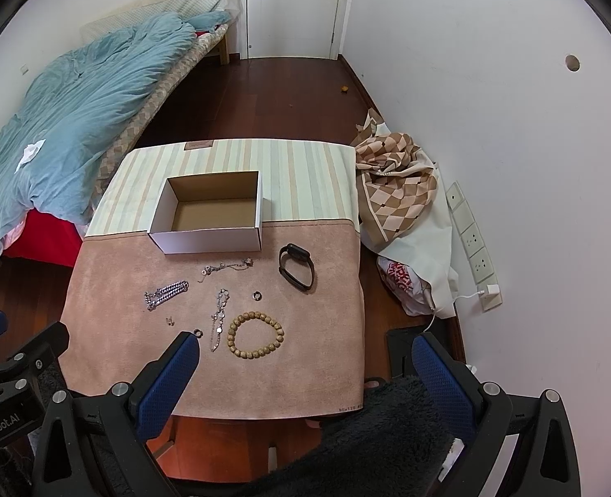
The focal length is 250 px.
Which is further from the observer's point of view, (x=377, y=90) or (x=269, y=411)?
(x=377, y=90)

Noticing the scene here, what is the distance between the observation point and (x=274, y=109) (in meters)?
1.404

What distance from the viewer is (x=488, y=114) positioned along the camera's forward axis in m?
0.535

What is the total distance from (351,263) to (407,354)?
21.27 inches

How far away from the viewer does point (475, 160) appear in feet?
2.100

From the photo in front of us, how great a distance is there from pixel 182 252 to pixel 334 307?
0.895 feet

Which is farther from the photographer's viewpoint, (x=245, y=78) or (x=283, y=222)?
(x=245, y=78)

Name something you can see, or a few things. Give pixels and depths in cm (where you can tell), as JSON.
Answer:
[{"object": "thick silver chain", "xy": [166, 294]}, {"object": "open white cardboard box", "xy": [209, 240], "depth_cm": 37.7}, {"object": "slim bracelet", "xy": [219, 318]}, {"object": "black band", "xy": [296, 266]}, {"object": "dark fuzzy cover", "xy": [373, 442]}, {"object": "thin necklace", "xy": [225, 266]}]

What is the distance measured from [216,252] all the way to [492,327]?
765 mm

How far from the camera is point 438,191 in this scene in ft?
2.649

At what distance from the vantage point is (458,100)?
656 millimetres

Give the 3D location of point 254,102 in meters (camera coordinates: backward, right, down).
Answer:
(-1.441, -0.329, -0.952)

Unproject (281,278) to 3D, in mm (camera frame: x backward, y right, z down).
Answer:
(-401, -39, 47)

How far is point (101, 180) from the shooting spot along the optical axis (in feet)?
1.701

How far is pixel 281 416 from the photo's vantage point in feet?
0.978

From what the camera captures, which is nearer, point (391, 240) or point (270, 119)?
point (391, 240)

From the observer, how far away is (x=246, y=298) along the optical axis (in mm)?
380

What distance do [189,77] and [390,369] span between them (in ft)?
8.105
